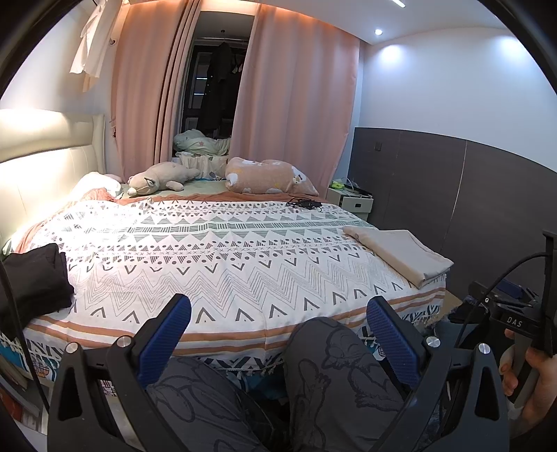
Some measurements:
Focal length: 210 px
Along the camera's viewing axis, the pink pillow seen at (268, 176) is 1443 mm out.
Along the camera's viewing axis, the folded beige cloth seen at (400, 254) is 673 mm out.
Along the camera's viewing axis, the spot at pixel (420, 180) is 1480 mm out.
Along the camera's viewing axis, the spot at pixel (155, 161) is 1565 mm out.
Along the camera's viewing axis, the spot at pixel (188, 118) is 2277 mm out.
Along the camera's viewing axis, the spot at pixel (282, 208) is 1141 mm out.
